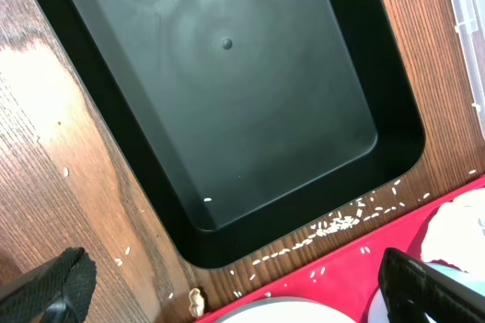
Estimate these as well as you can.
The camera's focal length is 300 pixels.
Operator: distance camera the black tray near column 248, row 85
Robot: 22.1 centimetres
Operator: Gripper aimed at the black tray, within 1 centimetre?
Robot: nope
